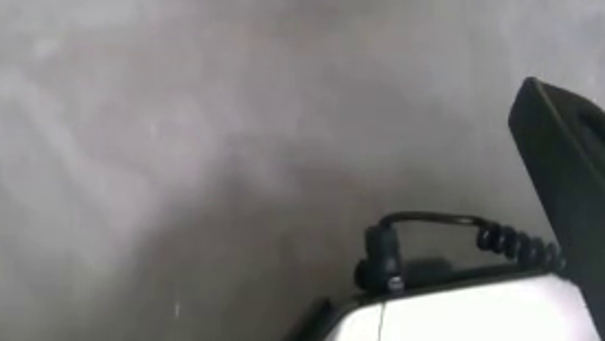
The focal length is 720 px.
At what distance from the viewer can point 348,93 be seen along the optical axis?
75.6 cm

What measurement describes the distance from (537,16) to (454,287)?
425mm

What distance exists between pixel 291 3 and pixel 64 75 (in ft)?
0.82

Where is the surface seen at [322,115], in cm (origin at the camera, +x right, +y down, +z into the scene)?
(1.8, -5.7, 74.7)

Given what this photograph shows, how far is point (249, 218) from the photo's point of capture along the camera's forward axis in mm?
719

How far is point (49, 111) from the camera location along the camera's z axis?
0.69 meters

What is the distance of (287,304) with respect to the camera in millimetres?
715

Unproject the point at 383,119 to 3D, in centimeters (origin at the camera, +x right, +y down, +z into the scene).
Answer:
(8.1, -5.3, 76.0)

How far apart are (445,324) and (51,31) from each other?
475mm

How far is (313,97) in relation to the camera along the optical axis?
2.452 feet

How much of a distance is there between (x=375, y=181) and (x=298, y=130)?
94 mm

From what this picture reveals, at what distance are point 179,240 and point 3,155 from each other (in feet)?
0.64

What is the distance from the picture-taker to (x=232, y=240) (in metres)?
0.71

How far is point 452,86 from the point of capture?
2.555ft

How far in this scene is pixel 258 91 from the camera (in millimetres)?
737

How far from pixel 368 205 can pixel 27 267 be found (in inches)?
13.59

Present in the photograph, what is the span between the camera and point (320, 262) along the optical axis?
0.73m

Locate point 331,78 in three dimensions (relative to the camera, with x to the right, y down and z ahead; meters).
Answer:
(0.027, -0.097, 0.754)
